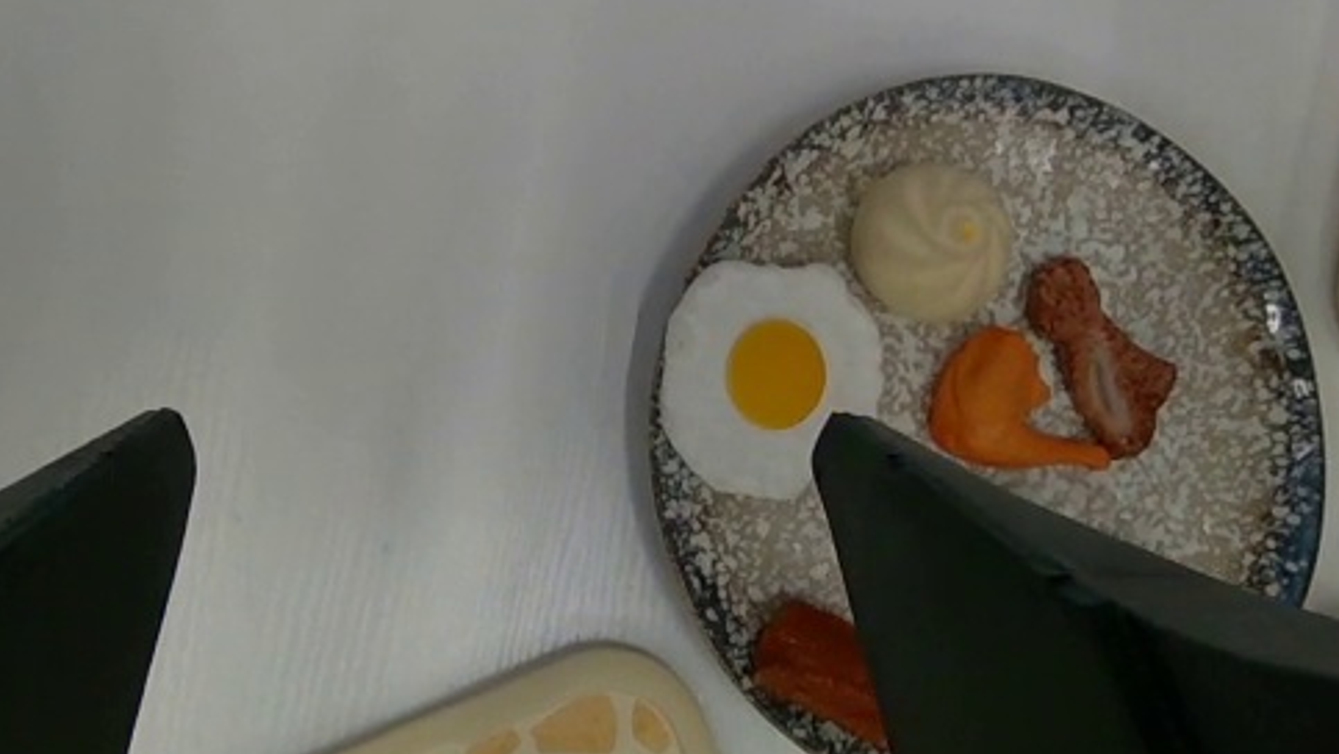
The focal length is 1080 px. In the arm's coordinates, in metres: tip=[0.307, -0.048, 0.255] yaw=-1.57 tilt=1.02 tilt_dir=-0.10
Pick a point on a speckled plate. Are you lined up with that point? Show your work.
Speckled plate: at (1221, 497)
Where the gripper would land if lowered vertically: (406, 455)
Offset right in the picture ~ 0.321 m
Offset up in the picture ~ -0.013 m
Picture right, in the arm's axes = (cos(yaw), sin(yaw)) = (cos(-1.57), sin(-1.57)) = (0.001, -1.000)
Picture up, in the arm's axes = (-sin(yaw), cos(yaw)) = (1.000, 0.001)
Move = offset right * picture right + offset up * picture up = 0.321 * (0.001, -1.000) + (-0.013) * (1.000, 0.001) = (-0.013, -0.321) m
Goal = tip + move = (0.307, -0.048) + (-0.013, -0.321) = (0.294, -0.369) m
Distance to move = sqrt((-0.013)**2 + (-0.321)**2) = 0.321 m
Lined up (within 0.02 m)? 0.321 >= 0.02, so no
